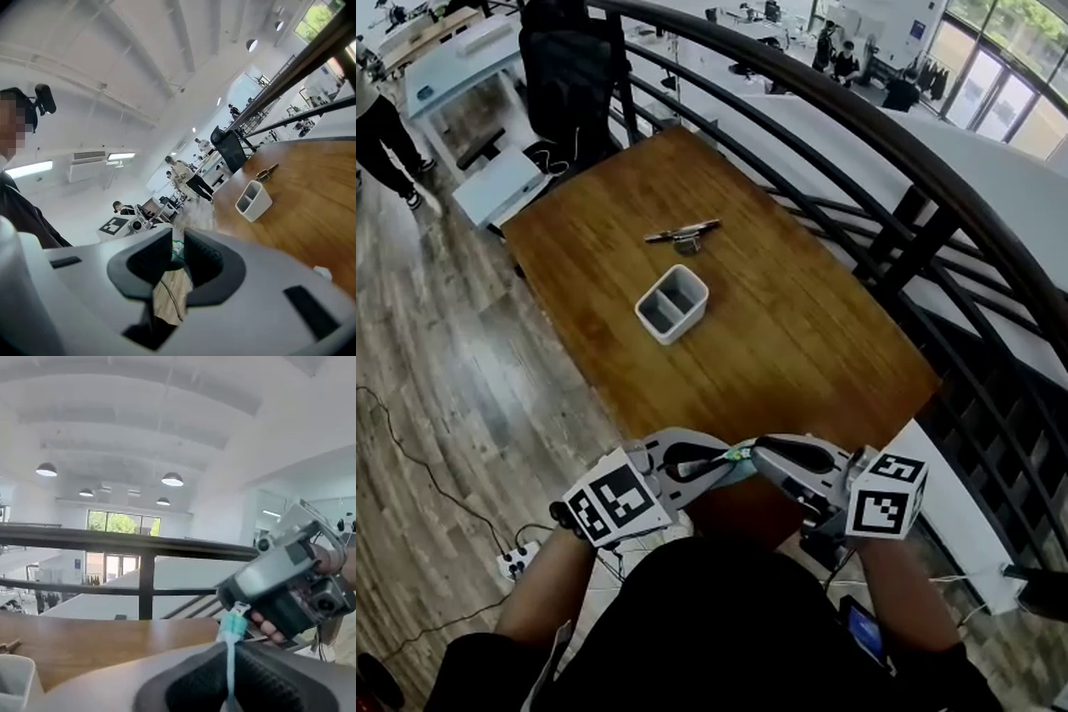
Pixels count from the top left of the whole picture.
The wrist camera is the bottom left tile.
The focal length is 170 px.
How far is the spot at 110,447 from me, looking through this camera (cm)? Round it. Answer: 478 centimetres
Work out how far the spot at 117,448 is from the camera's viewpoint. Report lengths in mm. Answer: 4837 millimetres
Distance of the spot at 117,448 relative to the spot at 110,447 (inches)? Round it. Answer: 8 inches
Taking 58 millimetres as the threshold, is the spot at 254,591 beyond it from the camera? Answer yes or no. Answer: Yes
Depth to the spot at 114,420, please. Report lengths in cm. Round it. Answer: 369 centimetres
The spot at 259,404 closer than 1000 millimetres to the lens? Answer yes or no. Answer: No
